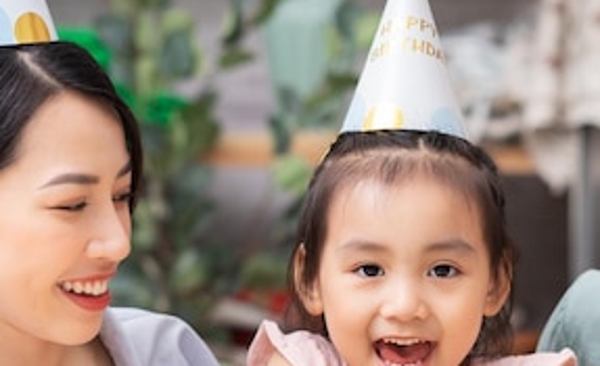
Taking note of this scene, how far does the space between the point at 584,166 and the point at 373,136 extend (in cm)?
213

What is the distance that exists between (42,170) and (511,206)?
3.33 m

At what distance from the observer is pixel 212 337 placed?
164 inches

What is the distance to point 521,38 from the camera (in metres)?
4.16

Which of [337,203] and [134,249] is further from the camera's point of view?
[134,249]

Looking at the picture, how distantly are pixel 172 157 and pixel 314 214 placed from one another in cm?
224

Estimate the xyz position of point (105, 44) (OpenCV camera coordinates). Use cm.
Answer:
(-39, -28, 412)

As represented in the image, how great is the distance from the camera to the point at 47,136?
1.88 meters

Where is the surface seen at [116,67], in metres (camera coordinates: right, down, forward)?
(-0.37, -0.23, 4.18)

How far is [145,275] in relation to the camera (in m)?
4.19

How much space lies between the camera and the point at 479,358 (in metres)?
2.01

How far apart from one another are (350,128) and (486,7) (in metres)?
3.04

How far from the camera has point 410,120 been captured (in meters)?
1.98

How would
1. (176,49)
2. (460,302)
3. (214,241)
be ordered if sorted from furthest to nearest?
1. (214,241)
2. (176,49)
3. (460,302)

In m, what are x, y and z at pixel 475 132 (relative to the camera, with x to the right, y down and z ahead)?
(0.36, -0.10, 4.15)

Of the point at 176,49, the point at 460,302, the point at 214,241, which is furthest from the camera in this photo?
the point at 214,241

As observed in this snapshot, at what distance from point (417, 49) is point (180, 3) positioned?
3020mm

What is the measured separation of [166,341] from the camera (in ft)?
6.95

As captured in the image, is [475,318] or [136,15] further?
[136,15]

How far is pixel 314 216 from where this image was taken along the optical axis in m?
1.97

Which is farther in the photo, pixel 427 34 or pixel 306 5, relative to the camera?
pixel 306 5

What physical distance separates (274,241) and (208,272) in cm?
19

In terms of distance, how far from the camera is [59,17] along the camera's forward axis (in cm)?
490
